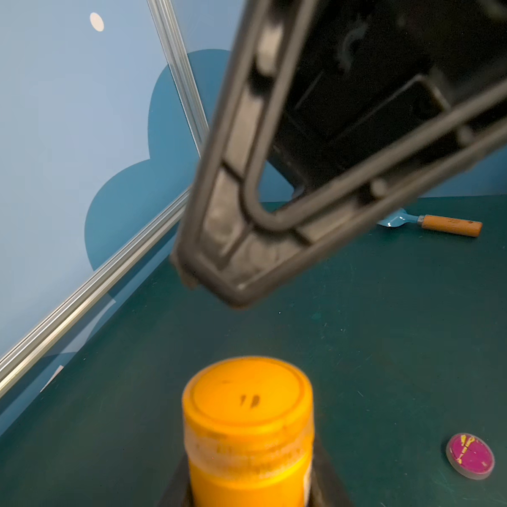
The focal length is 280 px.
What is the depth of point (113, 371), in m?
0.440
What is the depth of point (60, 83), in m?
0.437
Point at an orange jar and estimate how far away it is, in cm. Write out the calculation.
Location: (247, 400)
Endpoints: (184, 431), (314, 431)
Size in pixels = 314 − 184 = 130 px
Real size ≈ 2.9 cm
Distance from the camera = focal length × real size / size in pixels = 280 × 2.9 / 130 = 6.2 cm
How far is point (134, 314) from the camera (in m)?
0.523
